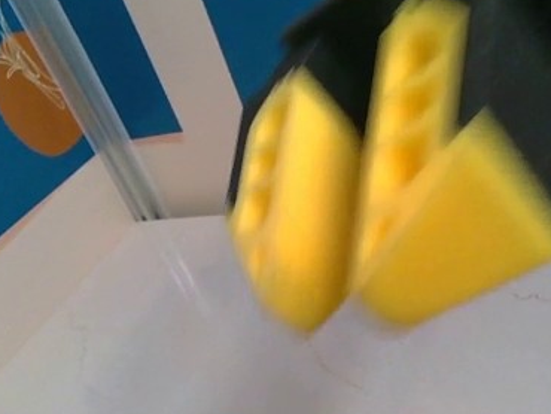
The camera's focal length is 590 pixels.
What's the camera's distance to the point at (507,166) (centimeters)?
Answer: About 9.6 cm.
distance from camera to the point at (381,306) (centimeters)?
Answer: About 10.4 cm.
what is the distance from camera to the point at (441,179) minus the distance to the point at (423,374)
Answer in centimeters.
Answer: About -41.5 cm.
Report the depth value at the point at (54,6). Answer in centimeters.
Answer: About 84.2 cm.
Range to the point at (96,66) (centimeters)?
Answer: About 88.3 cm.
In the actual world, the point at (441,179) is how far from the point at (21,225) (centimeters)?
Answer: About 79.6 cm.
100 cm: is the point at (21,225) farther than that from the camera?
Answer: No.
